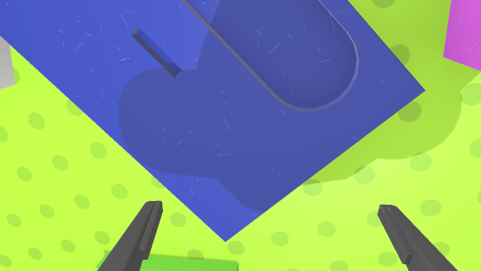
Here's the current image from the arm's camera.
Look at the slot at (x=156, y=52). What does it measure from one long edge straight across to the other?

Approximately 0.2 inches

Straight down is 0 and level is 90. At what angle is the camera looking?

Approximately 23 deg

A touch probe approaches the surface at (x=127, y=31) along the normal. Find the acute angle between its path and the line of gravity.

Approximately 0 deg

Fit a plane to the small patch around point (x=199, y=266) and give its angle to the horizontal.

Approximately 90 deg

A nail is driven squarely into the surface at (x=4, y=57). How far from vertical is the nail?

Approximately 90 deg

